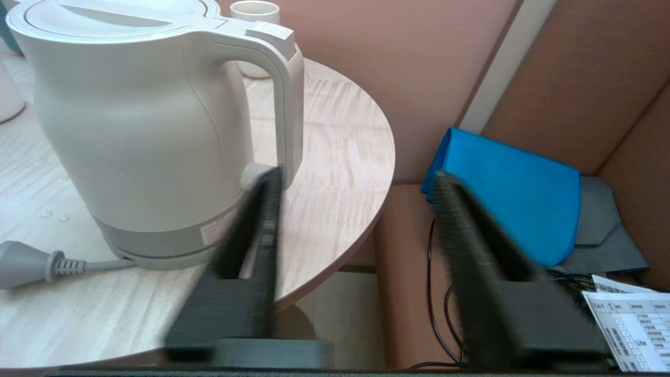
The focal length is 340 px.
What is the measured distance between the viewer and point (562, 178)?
2.274ft

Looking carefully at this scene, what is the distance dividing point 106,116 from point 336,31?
563 mm

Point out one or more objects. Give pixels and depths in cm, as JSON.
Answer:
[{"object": "kettle", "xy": [142, 120], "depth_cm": 18.8}]

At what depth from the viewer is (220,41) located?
181 mm

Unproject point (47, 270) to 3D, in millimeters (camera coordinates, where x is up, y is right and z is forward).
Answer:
(-59, -214, 248)

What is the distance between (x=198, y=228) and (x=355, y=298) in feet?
2.801

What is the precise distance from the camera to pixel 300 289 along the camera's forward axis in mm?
286

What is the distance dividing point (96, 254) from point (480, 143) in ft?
2.184

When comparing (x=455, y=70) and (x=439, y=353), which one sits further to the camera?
(x=455, y=70)

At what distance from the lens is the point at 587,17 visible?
0.568 m

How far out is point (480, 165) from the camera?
0.679 meters

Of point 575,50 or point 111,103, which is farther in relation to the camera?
point 575,50

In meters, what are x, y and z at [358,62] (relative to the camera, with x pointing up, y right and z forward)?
(0.267, 0.046, 0.705)

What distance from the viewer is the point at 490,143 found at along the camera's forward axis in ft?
2.308

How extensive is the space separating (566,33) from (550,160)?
0.830ft

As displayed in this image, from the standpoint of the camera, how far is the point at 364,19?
25.43 inches

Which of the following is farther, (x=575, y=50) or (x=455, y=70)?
(x=455, y=70)

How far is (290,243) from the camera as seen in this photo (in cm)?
31.6
